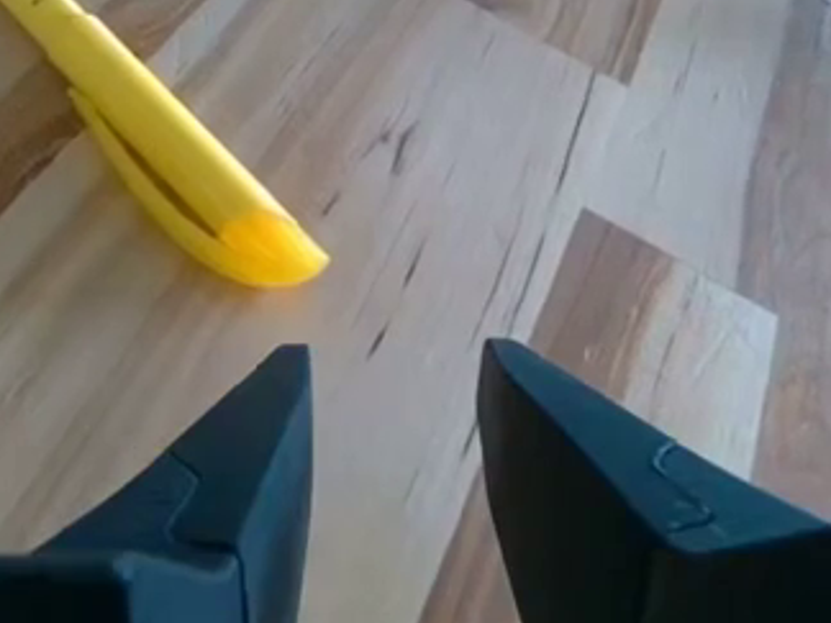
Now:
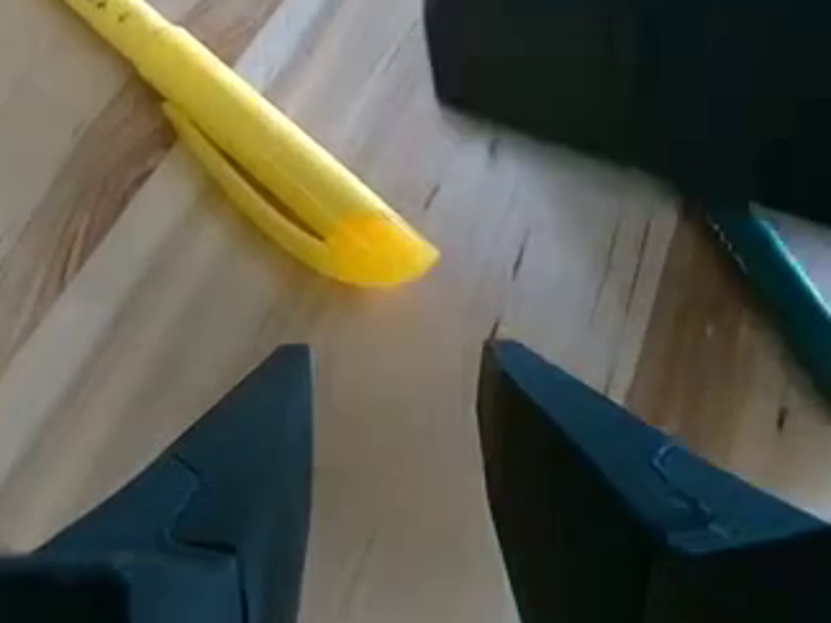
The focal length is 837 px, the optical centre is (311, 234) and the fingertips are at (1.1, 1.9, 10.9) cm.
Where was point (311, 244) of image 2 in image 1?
[205, 241]
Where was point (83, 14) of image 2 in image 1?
out of view
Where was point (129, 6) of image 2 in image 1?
out of view
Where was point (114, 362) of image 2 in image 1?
out of view
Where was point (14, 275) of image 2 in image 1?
out of view
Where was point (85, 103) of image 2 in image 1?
out of view
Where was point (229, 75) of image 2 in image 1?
[141, 69]
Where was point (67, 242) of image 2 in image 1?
out of view
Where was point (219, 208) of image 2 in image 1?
[117, 199]
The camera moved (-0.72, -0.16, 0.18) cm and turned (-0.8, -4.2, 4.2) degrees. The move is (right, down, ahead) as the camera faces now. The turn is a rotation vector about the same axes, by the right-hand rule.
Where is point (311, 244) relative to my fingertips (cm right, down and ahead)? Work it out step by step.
Same point in image 1: (205, 241)
Lens distortion: small
With the camera's turn undone = (205, 241) rotated by (0.8, 4.2, -4.2) degrees = (267, 235)
Shift in x = 267 - 311 = -44 px
Pixels from centre = 267 - 311 = -44 px
Depth = (focal length * move right - pixels from centre * move ahead) / shift = (837 * (-0.72) - (-44) * 0.18) / (-44) = (-602.64 - (-7.92)) / (-44) = -594.72 / (-44) = 13.5 cm
Right of the camera = (x - centre x) * depth / focal length = (311 - 311) * 13.5 / 837 = 0.0 cm
Down from the camera = (y - centre y) * depth / focal length = (244 - 234) * 13.5 / 837 = 0.2 cm
Offset = (right, down, depth) - fingertips = (0.0, 0.2, 13.5) - (1.1, 1.9, 10.9) = (-1.1, -1.7, 2.6) cm
If I closed now, would that point be between the fingertips? no
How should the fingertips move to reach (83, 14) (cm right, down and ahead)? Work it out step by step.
Same point in image 1: out of view, so can't triangulate
Depth by eye ~ 15.5 cm
Right of the camera = (x - centre x) * depth / focal length = (83 - 311) * 15.5 / 837 = -4.2 cm
Down from the camera = (y - centre y) * depth / focal length = (14 - 234) * 15.5 / 837 = -4.1 cm
Offset = (right, down, depth) - fingertips = (-4.2, -4.1, 15.5) - (1.1, 1.9, 10.9) = (-5.3, -6.0, 4.6) cm
If I closed now, would that point be between the fingertips? no
